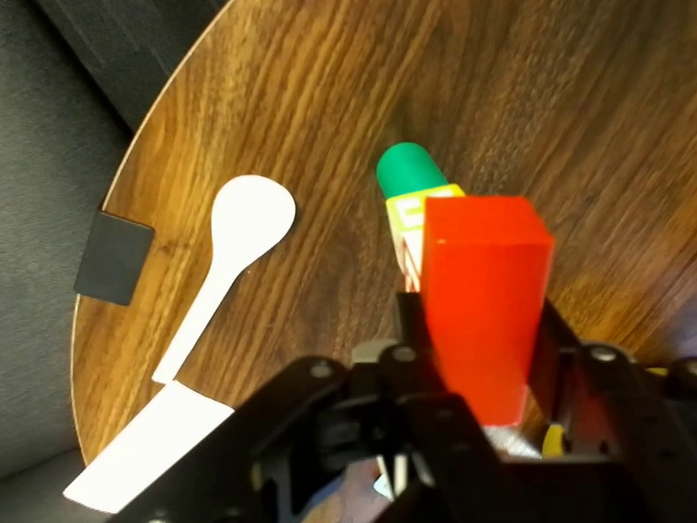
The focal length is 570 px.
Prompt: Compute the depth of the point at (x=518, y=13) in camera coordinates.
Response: about 252 millimeters

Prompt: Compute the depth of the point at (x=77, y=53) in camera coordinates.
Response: about 1177 millimeters

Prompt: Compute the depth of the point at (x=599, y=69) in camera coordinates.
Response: about 270 millimeters

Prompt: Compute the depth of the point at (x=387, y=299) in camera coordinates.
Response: about 325 millimeters

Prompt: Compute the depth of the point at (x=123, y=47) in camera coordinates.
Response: about 1183 millimeters

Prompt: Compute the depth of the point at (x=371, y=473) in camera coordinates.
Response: about 403 millimeters

